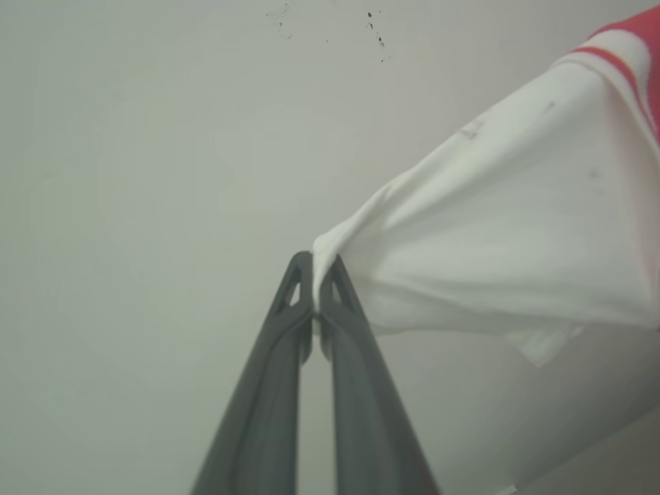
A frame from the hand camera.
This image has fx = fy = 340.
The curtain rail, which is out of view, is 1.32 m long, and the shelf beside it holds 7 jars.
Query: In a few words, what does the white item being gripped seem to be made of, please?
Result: Soft fabric
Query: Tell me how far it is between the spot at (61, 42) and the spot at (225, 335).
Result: 383 millimeters
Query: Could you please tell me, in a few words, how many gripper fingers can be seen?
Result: Two gripper fingers
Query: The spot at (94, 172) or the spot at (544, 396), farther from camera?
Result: the spot at (544, 396)
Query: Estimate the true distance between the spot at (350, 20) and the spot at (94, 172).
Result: 315 millimeters
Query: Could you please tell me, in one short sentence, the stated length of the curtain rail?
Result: The curtain rail is 1.32 m long.
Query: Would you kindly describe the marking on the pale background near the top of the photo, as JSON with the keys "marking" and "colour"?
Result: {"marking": "small scattered specks", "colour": "black"}
